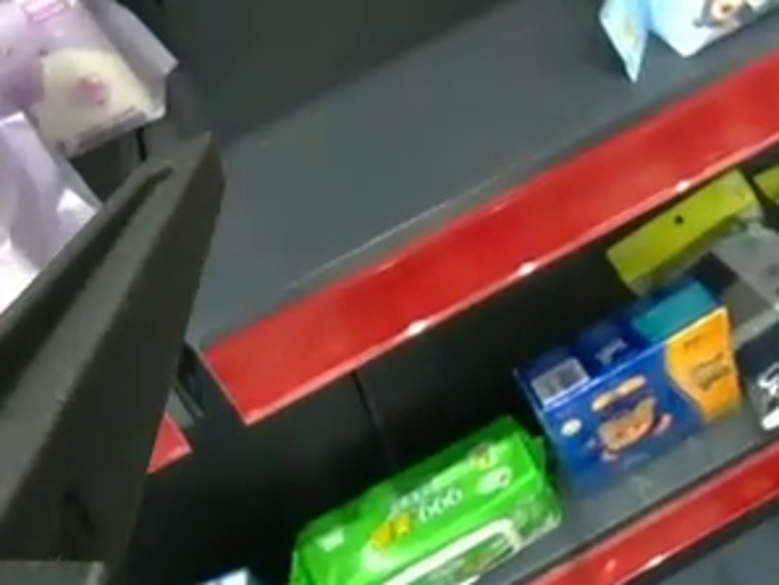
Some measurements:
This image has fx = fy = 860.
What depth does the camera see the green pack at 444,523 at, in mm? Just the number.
607
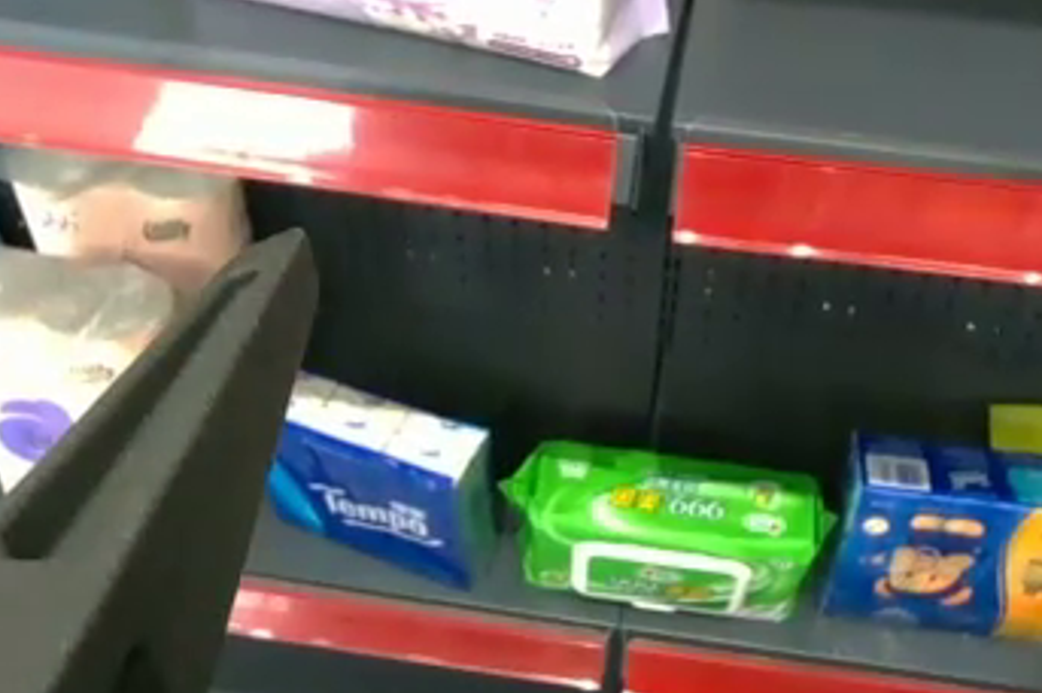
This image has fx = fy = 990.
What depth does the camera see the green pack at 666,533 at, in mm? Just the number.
607
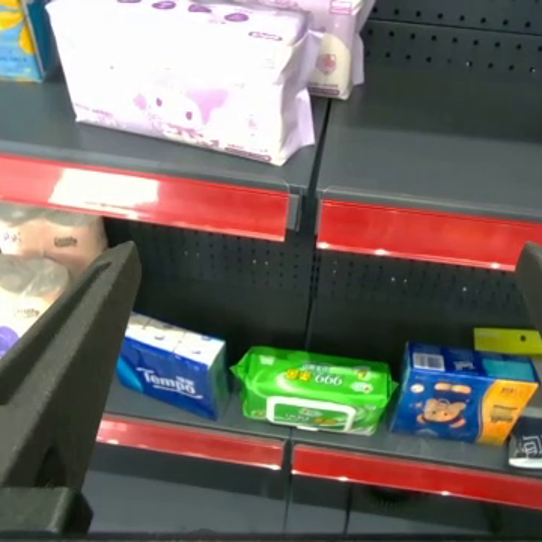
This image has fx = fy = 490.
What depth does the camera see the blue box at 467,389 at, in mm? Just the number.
603
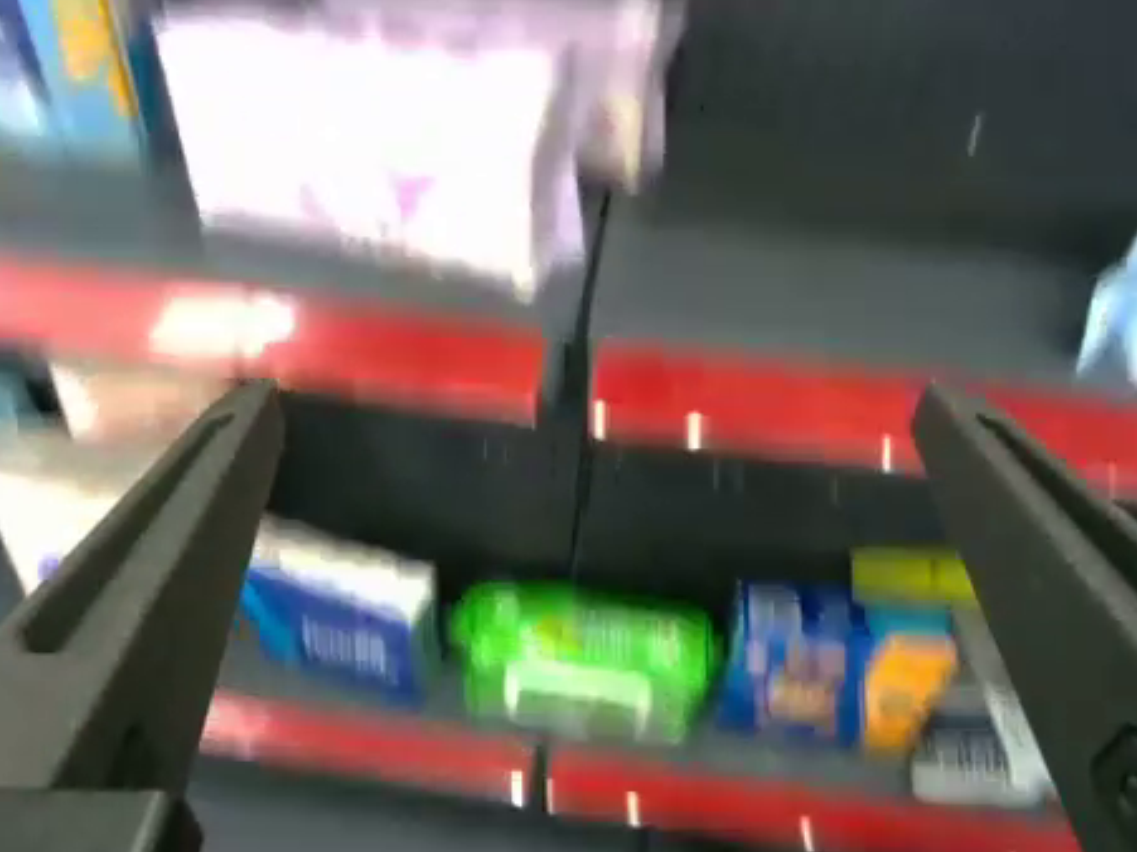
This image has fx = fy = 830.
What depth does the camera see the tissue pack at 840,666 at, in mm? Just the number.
608
